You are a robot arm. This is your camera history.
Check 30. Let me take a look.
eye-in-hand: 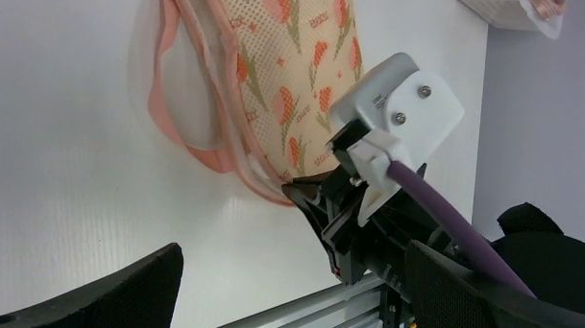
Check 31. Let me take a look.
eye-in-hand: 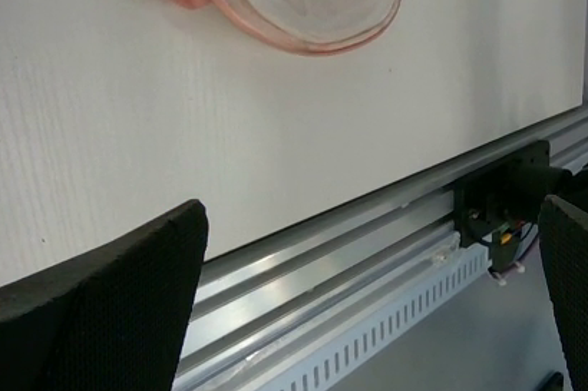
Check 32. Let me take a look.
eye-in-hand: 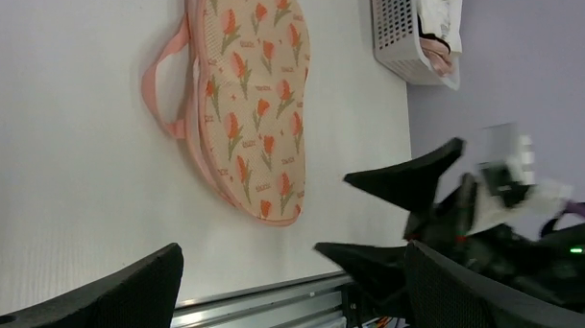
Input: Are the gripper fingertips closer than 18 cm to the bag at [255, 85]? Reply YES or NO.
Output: NO
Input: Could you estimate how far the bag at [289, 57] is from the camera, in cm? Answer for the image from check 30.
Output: around 29.4 cm
